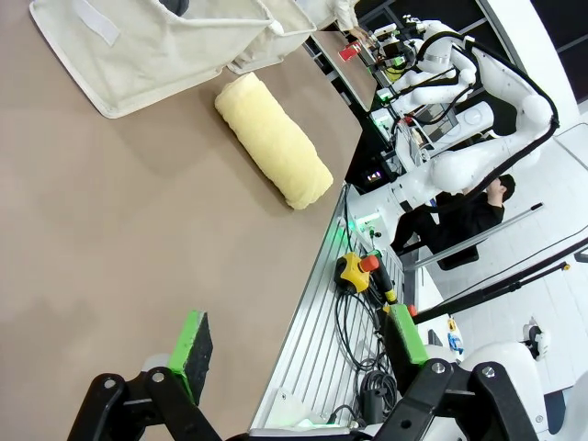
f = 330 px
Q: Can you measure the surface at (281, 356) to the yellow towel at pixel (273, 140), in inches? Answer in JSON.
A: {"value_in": 14.3}
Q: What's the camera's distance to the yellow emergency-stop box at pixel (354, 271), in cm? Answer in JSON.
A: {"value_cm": 80.4}
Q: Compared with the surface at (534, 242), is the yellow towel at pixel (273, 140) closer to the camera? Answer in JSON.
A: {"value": true}
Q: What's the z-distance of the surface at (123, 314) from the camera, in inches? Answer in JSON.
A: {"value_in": 9.6}
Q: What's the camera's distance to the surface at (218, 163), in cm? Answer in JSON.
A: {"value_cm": 42.3}
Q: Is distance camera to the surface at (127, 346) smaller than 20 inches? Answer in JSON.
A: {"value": true}
